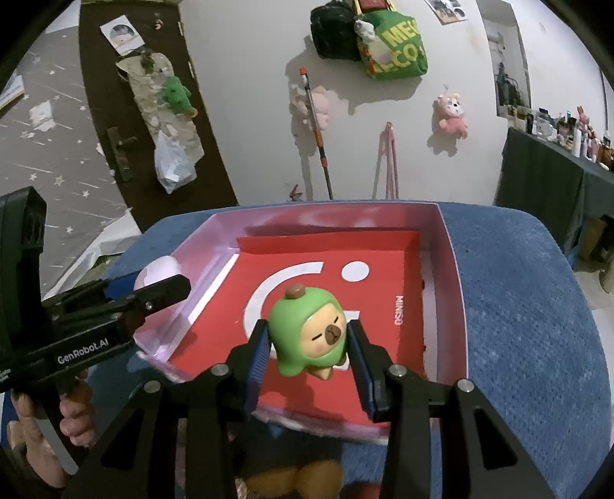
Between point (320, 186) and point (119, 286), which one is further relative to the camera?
point (320, 186)

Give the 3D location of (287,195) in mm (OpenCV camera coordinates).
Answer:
(-137, -473, 1527)

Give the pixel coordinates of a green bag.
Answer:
[395,50]

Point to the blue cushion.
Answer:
(518, 307)

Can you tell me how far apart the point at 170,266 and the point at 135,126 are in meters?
1.069

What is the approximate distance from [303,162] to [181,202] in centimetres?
74.9

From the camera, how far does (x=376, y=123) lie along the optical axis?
1078mm

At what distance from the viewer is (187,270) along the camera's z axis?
30.1 cm

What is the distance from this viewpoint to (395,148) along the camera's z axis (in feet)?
3.774

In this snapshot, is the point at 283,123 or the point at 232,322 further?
the point at 283,123

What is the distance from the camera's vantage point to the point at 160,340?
0.249 metres

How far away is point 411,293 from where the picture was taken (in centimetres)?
22.8

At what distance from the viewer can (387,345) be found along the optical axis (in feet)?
0.634

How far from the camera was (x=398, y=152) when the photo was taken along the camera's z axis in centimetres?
116.3

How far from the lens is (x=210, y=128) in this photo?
1230 millimetres

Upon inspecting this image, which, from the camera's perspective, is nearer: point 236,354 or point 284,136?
point 236,354

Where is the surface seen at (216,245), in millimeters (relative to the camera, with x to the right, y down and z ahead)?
(-145, -33, 354)

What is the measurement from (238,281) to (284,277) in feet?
0.220

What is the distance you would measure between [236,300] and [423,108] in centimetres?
132.5
